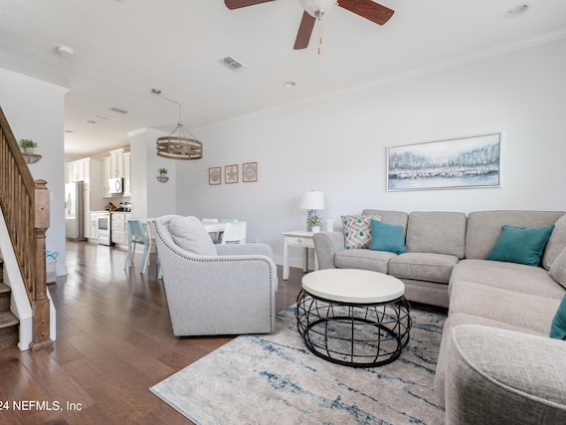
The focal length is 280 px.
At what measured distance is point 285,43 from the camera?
2.84m

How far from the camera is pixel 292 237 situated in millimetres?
3732

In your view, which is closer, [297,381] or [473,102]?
[297,381]

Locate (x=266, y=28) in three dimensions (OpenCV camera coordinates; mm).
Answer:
(-155, -1731, 2624)

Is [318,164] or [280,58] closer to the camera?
[280,58]

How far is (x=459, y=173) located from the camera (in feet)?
10.2

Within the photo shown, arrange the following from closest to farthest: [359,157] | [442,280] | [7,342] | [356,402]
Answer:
[356,402] < [7,342] < [442,280] < [359,157]

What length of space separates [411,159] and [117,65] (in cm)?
368

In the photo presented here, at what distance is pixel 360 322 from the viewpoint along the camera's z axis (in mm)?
2188

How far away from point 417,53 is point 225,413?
361 cm

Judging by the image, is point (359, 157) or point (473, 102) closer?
point (473, 102)

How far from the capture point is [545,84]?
270cm

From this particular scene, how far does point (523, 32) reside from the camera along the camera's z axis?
8.60 feet

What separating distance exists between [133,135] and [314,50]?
478cm

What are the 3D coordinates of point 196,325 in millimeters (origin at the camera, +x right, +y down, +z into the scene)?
(-616, 811, 2009)

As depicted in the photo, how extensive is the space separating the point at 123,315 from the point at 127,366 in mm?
932

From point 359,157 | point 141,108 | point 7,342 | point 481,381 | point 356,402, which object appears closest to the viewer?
point 481,381

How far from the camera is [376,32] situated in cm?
263

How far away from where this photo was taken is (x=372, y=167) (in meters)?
3.70

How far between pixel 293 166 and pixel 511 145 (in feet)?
8.95

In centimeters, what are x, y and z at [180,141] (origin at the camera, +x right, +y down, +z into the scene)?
(-138, -96, 382)

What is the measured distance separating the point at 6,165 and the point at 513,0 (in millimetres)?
4398

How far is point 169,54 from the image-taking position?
10.2ft
